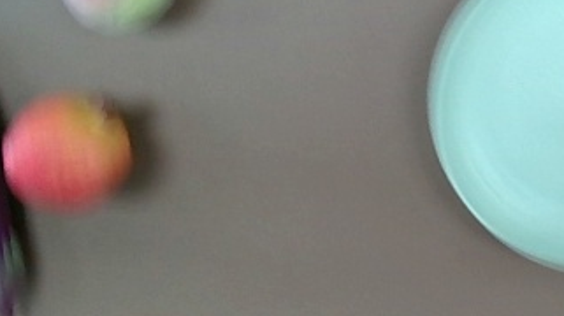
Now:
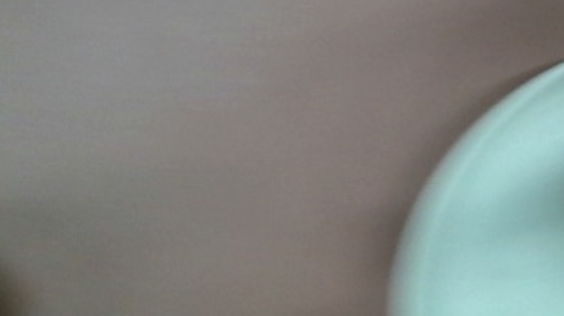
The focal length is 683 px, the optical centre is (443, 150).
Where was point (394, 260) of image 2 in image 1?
[440, 35]
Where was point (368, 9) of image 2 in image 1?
out of view
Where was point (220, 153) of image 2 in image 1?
out of view
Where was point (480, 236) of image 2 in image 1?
[498, 33]
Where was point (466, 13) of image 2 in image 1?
out of view
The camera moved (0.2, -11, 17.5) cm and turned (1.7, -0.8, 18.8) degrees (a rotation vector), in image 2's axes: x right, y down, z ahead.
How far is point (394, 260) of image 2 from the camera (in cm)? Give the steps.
In image 1: (440, 35)
Lens distortion: small
Corrected for the turn = (440, 35) rotated by (-1.7, 0.8, -18.8) degrees = (416, 61)
Parallax in y = 61 - 260 = -199 px
Pixels from centre = 61 - 150 = -89 px
Depth = (focal length * move down - pixels from centre * move ahead) / parallax = (683 * (-11) - (-89) * 17.5) / (-199) = (-7513 - (-1557.5)) / (-199) = -5955.5 / (-199) = 29.9 cm
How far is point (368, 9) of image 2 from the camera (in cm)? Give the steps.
In image 1: out of view, so can't triangulate
Depth by eye: about 27.5 cm
